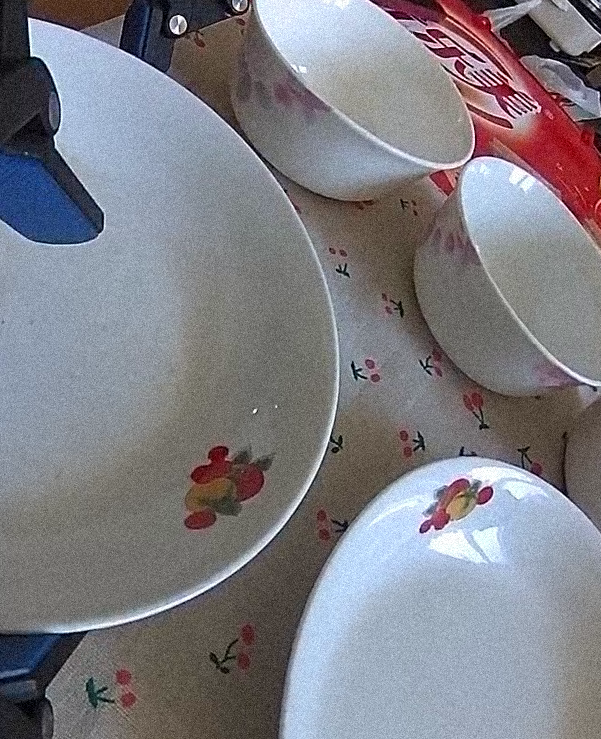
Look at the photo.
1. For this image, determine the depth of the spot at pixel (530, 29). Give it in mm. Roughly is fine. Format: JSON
{"result_mm": 1104}
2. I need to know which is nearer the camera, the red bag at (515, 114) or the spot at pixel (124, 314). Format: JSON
{"result": "spot at pixel (124, 314)"}
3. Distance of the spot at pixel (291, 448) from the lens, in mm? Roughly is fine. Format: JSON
{"result_mm": 159}
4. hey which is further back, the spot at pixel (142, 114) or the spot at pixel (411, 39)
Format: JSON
{"result": "spot at pixel (411, 39)"}
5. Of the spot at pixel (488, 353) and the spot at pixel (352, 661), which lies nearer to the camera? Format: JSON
{"result": "spot at pixel (352, 661)"}
